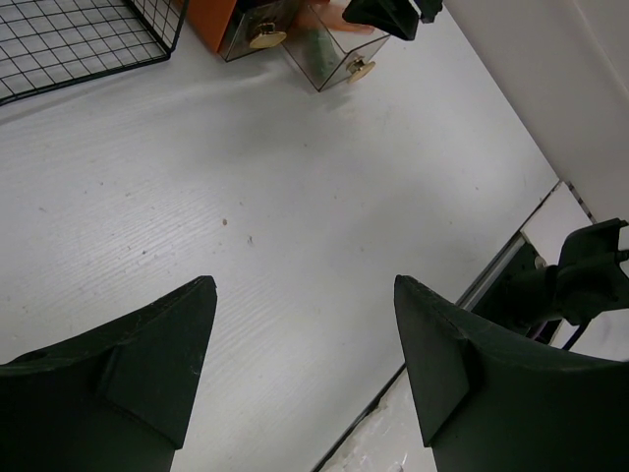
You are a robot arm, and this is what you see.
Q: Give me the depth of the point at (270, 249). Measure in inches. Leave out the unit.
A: 13.7
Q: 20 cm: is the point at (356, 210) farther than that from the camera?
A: yes
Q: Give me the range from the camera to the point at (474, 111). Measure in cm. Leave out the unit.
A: 59.1
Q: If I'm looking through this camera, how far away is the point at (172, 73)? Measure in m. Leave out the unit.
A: 0.353
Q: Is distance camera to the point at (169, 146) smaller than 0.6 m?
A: yes
